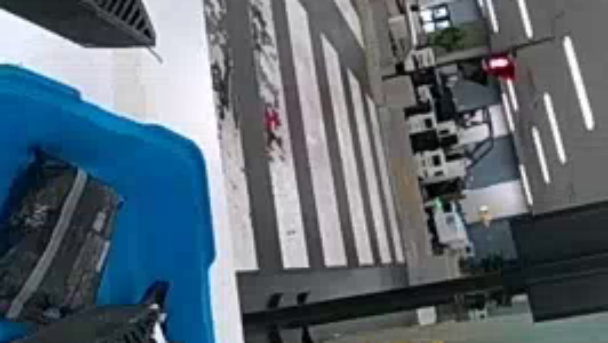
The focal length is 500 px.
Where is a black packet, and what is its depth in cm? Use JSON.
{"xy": [51, 238], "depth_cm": 34.6}
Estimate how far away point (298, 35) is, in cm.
400.6
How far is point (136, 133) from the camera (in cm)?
42.1
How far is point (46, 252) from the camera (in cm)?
34.3
